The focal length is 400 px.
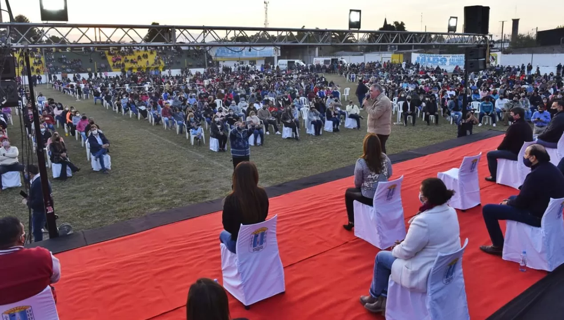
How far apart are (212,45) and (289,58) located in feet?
159

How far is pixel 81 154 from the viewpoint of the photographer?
36.0 ft

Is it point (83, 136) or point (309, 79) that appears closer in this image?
point (83, 136)

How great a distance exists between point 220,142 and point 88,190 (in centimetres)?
409

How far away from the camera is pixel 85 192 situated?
775 cm

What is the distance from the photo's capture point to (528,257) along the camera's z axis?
13.3ft

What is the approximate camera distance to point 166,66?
150ft

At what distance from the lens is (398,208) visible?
187 inches

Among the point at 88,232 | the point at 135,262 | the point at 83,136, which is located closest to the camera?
the point at 135,262

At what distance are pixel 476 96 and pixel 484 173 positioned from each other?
10.8m

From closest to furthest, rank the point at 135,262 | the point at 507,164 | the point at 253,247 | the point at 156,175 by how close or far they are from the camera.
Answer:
the point at 253,247 < the point at 135,262 < the point at 507,164 < the point at 156,175

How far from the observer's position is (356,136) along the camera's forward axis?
12.8 metres

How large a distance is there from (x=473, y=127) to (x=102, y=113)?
16.4m

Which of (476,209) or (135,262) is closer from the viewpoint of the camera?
(135,262)

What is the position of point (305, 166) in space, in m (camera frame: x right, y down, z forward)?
(0.53, 0.14, 9.20)

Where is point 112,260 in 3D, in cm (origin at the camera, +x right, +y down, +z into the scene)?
(-191, 113, 452)

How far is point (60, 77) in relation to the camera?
3772 centimetres

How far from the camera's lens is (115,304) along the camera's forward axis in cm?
369

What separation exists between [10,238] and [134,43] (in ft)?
24.1

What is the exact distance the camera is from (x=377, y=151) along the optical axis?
455cm

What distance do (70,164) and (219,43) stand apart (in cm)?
440

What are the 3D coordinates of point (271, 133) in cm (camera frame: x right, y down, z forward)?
(-35, -89, 1359)

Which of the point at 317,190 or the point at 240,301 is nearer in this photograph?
the point at 240,301
